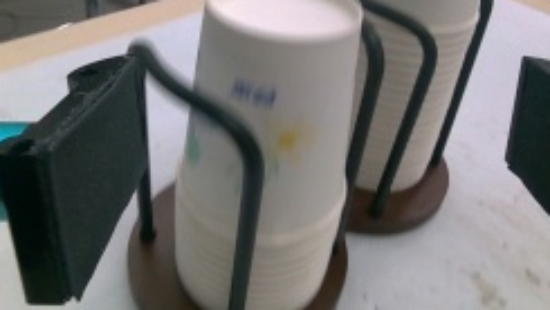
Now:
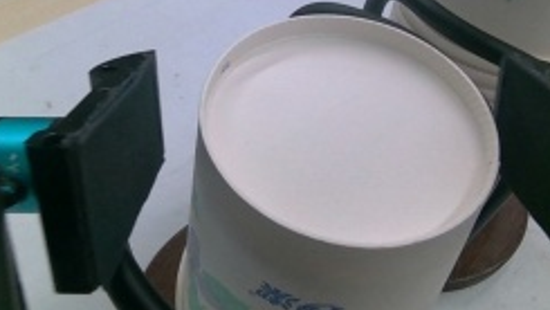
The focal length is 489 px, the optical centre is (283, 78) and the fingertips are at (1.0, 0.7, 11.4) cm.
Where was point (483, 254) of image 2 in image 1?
[410, 211]
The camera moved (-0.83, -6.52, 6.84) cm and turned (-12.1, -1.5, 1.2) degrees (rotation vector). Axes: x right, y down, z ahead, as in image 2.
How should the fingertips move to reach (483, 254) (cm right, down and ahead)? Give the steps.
In image 1: (410, 211)
Lens distortion: small
Corrected for the turn = (410, 211) rotated by (12.1, 1.5, -1.2) degrees = (421, 102)
Shift in y = 102 - 254 = -152 px
Pixels from centre = 102 - 78 = 24 px
Depth = (focal length · move down - pixels from centre · move ahead) / shift = (489 · (-6.52) - 24 · 6.84) / (-152) = (-3188.28 - 164.16) / (-152) = -3352.44 / (-152) = 22.1 cm
Right of the camera = (x - centre x) · depth / focal length = (483 - 283) · 22.1 / 489 = 9.0 cm
Down from the camera = (y - centre y) · depth / focal length = (254 - 78) · 22.1 / 489 = 8.0 cm
From the fingertips = (right, down, depth) - fingertips = (9.0, 8.0, 22.1) - (1.0, 0.7, 11.4) = (8.0, 7.3, 10.7) cm
Would closing now pinch that exact spot? no
